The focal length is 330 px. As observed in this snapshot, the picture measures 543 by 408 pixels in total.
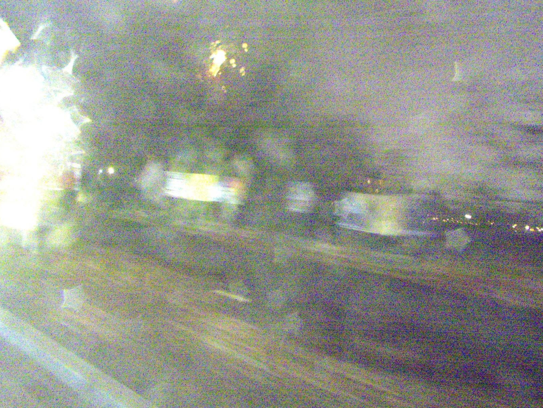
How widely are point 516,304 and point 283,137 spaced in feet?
17.7

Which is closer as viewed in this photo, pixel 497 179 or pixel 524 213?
pixel 524 213

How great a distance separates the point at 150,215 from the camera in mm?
12349

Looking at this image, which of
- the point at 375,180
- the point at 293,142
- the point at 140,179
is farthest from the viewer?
the point at 140,179

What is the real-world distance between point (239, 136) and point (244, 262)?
547 cm

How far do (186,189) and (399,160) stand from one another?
6.91 m

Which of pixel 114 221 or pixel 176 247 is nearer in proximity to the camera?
pixel 176 247

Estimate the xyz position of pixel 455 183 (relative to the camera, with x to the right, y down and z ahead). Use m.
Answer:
(4.17, -0.45, 7.48)

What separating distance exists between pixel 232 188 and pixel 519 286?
748 centimetres

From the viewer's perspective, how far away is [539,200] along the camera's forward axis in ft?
20.9

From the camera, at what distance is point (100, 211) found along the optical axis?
13801mm

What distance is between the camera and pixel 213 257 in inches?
290

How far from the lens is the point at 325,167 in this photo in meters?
10.5

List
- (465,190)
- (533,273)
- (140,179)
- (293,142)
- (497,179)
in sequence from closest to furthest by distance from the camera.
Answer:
1. (293,142)
2. (533,273)
3. (497,179)
4. (465,190)
5. (140,179)

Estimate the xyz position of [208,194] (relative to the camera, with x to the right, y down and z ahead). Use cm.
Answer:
(-204, -29, 1088)

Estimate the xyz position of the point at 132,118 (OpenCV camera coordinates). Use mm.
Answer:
(-4890, -2893, 12077)

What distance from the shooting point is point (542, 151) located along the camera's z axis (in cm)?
712

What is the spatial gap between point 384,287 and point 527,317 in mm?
2269

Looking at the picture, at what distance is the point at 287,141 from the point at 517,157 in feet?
27.7

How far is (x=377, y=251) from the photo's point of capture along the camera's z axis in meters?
7.90

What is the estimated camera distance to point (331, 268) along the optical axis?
24.8ft

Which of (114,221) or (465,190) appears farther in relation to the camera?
(114,221)

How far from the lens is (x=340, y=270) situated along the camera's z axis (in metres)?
7.46
